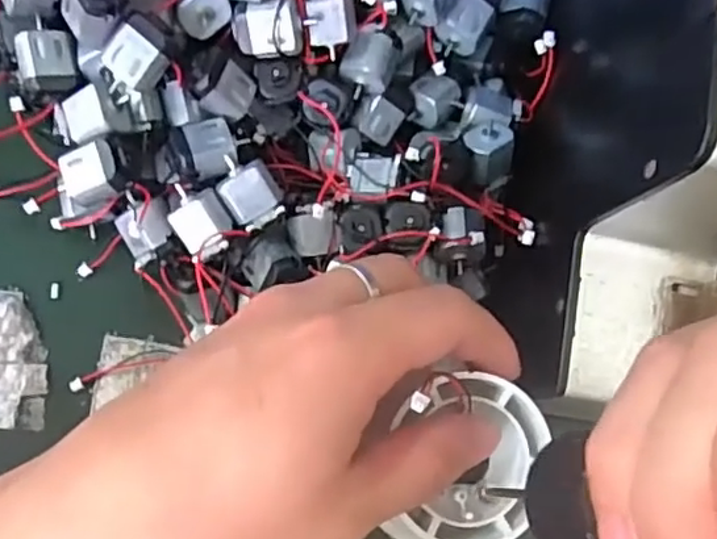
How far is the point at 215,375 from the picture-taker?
0.178 meters

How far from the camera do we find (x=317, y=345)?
0.597 ft

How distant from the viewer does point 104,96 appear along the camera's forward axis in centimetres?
26.1

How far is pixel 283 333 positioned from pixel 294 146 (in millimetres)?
134

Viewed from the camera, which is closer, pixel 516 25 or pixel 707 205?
pixel 707 205

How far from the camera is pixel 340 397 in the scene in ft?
0.584

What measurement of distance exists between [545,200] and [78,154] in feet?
0.571

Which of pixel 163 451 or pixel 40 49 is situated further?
pixel 40 49

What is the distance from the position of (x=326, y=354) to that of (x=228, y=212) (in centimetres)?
10.1

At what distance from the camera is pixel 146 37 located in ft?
0.834

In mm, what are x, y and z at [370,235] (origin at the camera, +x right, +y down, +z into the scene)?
(4, -11, 270)

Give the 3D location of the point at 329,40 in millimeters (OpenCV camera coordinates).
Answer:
(-11, -82, 279)

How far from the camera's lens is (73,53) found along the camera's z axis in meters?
0.269

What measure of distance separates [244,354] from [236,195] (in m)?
0.095

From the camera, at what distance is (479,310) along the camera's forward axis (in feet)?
0.710

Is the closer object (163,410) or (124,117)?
(163,410)

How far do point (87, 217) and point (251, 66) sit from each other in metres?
0.083

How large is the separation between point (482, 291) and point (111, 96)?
0.156 metres

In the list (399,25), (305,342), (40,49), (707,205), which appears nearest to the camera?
(305,342)

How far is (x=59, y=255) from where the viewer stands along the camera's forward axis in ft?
0.939

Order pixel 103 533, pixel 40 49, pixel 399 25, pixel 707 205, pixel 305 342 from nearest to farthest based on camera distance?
1. pixel 103 533
2. pixel 305 342
3. pixel 707 205
4. pixel 40 49
5. pixel 399 25

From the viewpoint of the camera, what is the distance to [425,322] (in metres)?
0.197

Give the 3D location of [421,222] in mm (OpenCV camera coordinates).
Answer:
(22, -16, 270)
